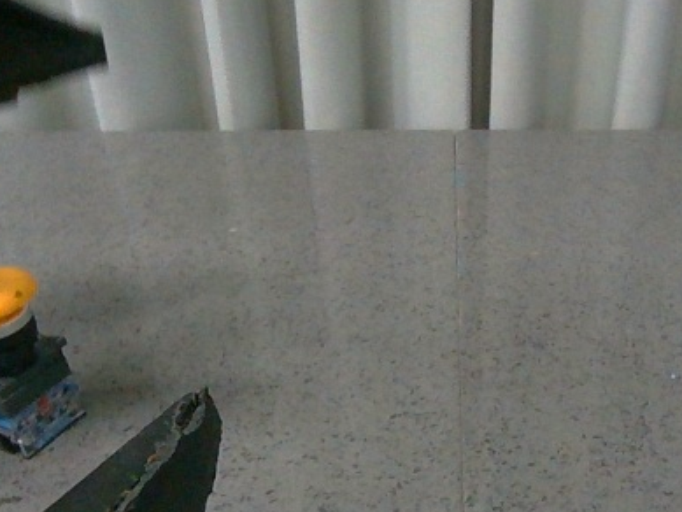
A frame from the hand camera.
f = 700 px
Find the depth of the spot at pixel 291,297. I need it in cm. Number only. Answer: 41.8
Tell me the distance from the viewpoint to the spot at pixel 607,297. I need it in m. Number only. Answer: 0.398
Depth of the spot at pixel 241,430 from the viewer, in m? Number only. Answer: 0.327
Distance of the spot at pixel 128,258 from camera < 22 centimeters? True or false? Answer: False
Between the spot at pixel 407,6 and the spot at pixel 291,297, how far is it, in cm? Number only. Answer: 33.7
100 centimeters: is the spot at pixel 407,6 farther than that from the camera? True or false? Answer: False
